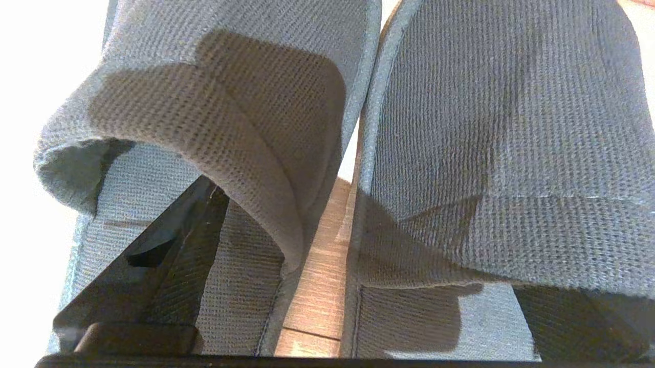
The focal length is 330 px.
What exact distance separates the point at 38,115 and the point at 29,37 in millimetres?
34

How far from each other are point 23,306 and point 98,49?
0.114m

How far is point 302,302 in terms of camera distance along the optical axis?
15.5 cm

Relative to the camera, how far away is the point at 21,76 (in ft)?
0.459

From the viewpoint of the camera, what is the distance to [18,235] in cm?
13.8

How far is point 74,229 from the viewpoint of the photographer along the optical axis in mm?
138

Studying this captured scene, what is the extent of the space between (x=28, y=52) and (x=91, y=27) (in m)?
0.027

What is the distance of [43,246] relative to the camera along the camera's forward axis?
0.138 m

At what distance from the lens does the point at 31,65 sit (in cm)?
14.1

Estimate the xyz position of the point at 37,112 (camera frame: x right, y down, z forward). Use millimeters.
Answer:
(-125, -31, 140)

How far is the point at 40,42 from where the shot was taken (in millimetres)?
141

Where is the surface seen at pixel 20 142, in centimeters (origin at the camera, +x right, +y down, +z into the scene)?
(-13.1, -1.8, 13.9)

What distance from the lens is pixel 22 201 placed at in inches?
5.46

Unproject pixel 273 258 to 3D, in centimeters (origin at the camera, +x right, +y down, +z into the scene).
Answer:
(-2.4, 3.1, 13.8)

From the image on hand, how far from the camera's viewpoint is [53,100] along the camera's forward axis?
0.463 feet

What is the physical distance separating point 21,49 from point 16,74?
0.035 feet

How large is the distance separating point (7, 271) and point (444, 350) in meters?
0.186

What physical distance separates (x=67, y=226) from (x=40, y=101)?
2.14 inches
